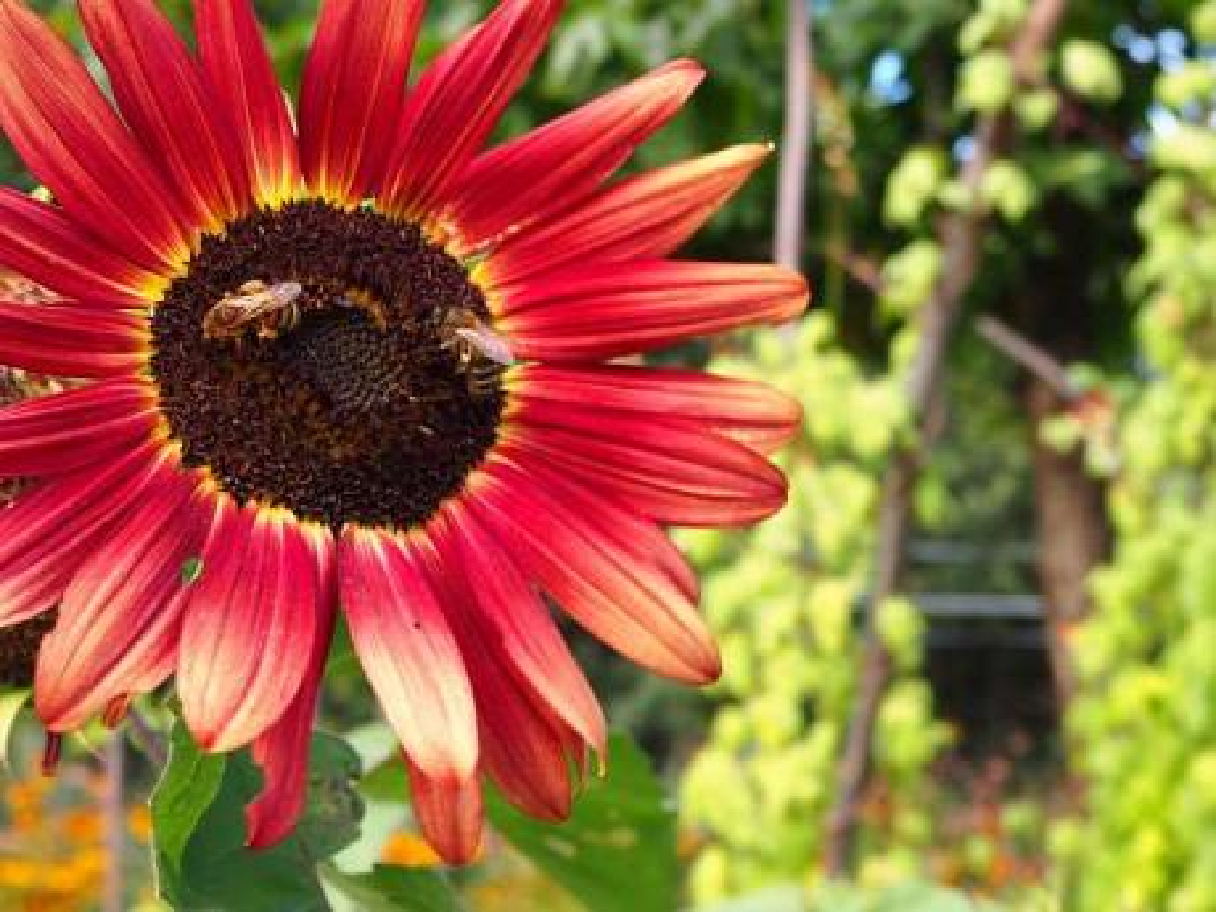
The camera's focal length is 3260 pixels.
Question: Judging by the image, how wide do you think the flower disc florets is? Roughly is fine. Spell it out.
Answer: Five centimetres

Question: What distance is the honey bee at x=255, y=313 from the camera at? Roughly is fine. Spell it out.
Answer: Forty-three centimetres

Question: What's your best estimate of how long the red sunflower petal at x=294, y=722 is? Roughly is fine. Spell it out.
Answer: Four centimetres

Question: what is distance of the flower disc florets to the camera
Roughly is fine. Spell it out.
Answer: Forty-four centimetres

